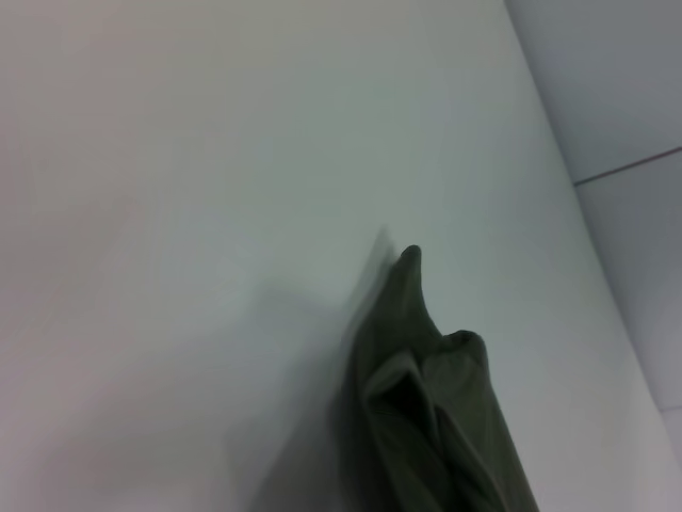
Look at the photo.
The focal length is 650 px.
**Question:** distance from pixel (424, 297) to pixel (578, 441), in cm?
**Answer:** 28.1 cm

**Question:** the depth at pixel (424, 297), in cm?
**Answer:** 36.2 cm

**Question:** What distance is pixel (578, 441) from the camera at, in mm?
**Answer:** 554 mm

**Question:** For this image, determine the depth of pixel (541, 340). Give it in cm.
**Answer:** 55.3 cm

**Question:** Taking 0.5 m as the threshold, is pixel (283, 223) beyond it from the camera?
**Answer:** no

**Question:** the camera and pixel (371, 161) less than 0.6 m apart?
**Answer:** yes

